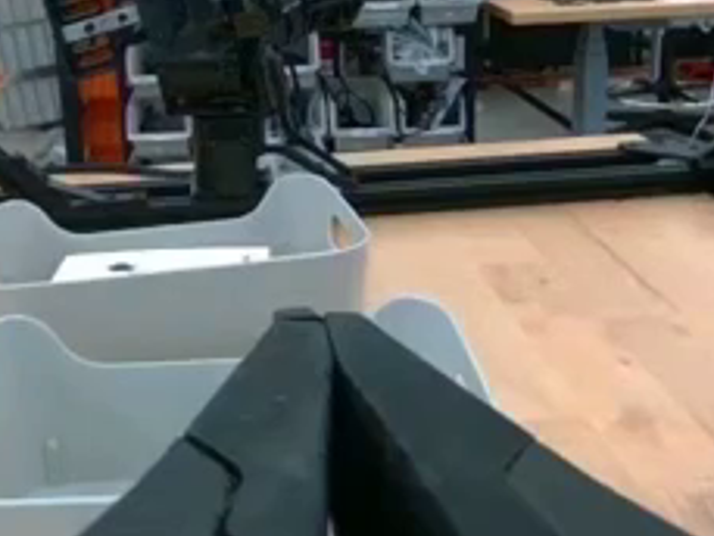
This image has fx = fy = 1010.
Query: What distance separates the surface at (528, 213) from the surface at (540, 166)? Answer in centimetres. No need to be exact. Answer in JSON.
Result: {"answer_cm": 7}
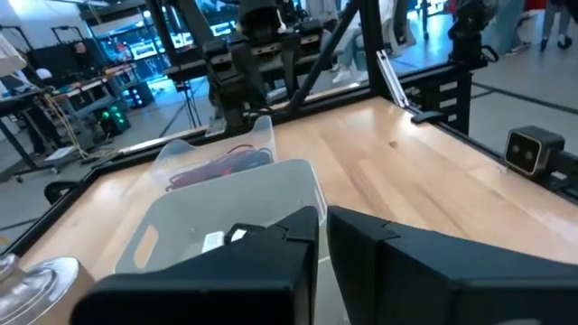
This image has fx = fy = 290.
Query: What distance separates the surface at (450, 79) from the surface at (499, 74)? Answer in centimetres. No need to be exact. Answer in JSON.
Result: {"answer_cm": 278}
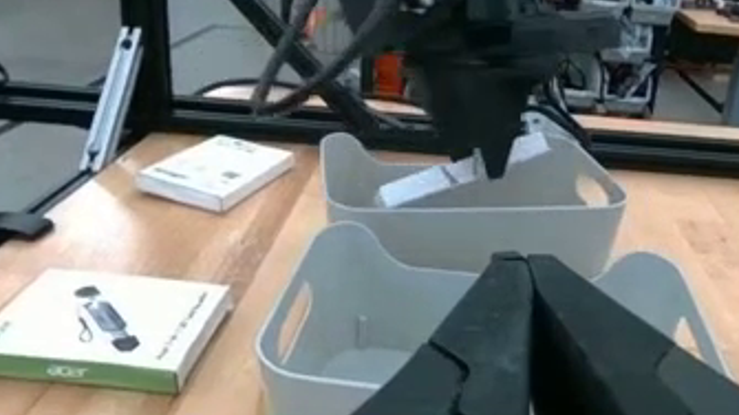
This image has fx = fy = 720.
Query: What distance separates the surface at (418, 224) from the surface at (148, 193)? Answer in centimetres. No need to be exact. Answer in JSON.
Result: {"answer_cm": 28}
